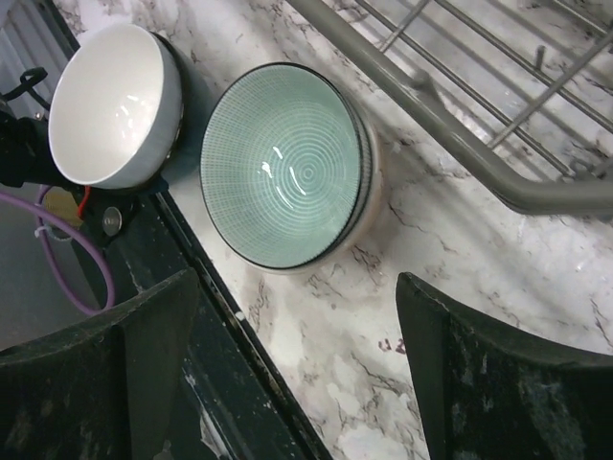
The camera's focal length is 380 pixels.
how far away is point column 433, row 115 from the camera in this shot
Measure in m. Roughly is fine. 0.09 m
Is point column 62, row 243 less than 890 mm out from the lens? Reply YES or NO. YES
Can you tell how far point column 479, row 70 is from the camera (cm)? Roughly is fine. 23 cm
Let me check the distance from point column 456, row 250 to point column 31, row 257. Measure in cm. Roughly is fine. 49 cm
